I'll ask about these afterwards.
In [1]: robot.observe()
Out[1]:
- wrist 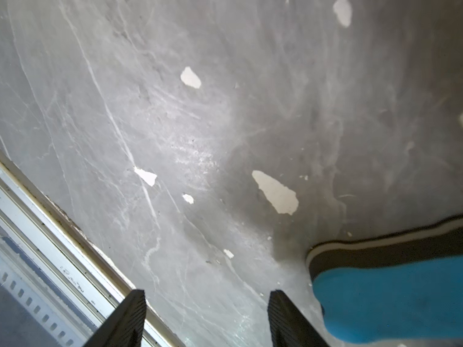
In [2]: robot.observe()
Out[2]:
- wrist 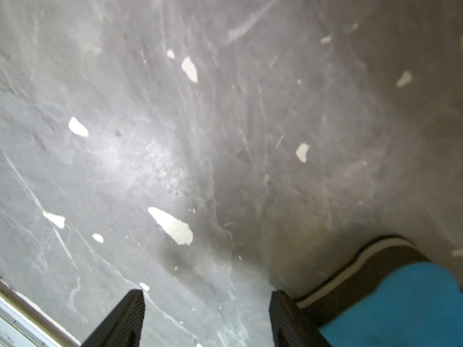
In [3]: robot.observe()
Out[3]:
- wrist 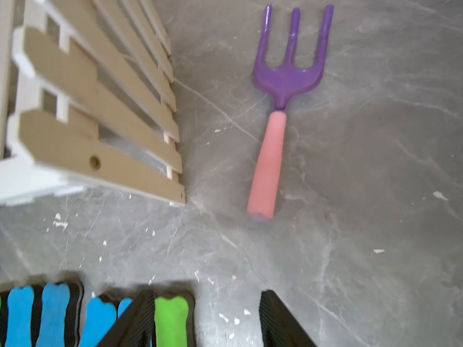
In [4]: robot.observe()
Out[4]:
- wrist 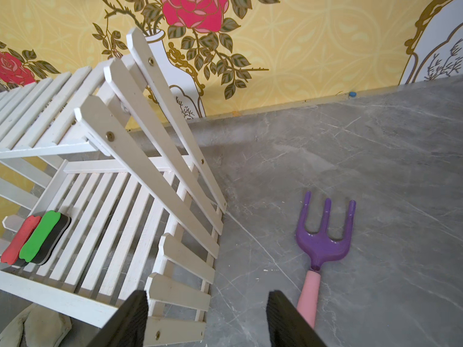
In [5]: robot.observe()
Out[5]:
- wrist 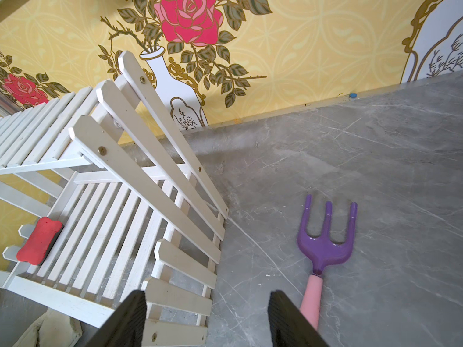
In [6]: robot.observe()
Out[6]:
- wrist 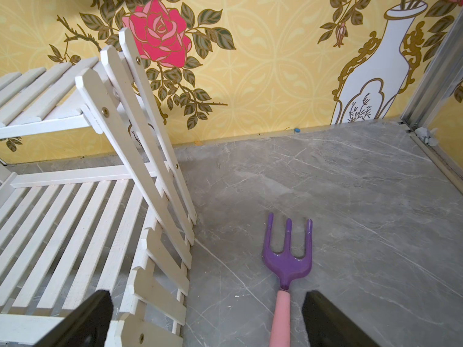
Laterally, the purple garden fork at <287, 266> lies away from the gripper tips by 12.5 cm to the right.
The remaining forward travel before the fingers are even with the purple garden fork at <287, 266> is 16.4 cm.
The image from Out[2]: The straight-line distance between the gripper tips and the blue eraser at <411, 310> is 7.9 cm.
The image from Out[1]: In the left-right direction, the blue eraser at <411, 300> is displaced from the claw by 7.0 cm to the right.
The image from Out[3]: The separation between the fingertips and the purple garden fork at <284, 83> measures 21.3 cm.
